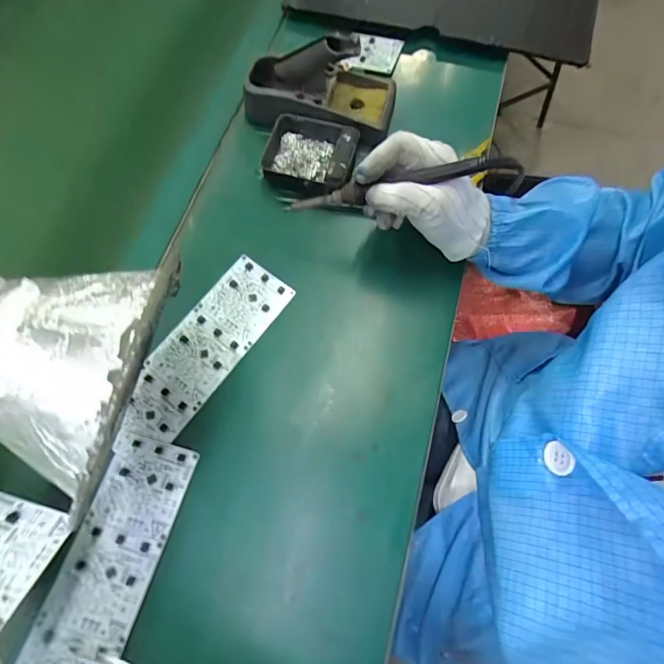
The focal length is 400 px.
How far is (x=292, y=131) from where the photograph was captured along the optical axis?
46.1cm

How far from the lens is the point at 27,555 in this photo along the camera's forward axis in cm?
26.1

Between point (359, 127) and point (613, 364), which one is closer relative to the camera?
point (613, 364)

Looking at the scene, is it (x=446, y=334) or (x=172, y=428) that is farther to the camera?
(x=446, y=334)

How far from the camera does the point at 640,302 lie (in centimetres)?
24.5

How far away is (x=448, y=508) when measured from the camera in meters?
0.42

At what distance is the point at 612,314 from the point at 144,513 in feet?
1.23

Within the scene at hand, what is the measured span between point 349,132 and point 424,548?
459 mm

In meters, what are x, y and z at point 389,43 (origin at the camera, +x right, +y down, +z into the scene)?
(0.074, -0.371, 0.515)

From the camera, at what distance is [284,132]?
1.521 ft

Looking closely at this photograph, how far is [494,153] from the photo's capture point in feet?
1.56

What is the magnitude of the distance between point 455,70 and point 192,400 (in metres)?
0.54

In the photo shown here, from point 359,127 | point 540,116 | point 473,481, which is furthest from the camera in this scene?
point 540,116

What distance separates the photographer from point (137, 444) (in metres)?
0.35

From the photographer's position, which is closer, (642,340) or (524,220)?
(642,340)

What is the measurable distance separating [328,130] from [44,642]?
1.698ft

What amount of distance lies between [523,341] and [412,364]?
0.519ft

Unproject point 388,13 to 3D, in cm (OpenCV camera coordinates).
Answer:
(6.9, -39.1, 49.2)

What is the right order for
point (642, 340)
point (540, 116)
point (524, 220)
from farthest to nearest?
point (540, 116) > point (524, 220) > point (642, 340)

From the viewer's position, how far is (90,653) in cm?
29.2

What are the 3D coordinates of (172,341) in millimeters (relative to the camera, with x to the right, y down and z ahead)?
(-150, 9, 376)

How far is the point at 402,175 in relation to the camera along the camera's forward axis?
340 millimetres

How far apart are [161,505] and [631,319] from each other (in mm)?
368
